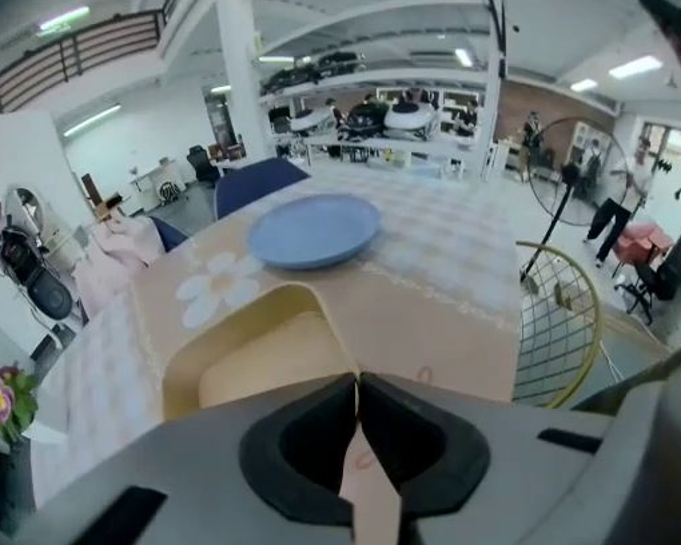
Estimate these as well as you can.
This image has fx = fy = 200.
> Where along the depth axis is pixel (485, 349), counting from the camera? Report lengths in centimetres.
About 19.2 centimetres.
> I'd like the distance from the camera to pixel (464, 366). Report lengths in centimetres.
Roughly 18.3 centimetres.
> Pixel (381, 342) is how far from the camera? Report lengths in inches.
8.6 inches, roughly.
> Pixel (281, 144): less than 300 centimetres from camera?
Yes
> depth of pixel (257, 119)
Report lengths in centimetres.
Estimated at 164.2 centimetres.
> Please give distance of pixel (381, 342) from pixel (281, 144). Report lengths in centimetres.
My estimate is 208.1 centimetres.
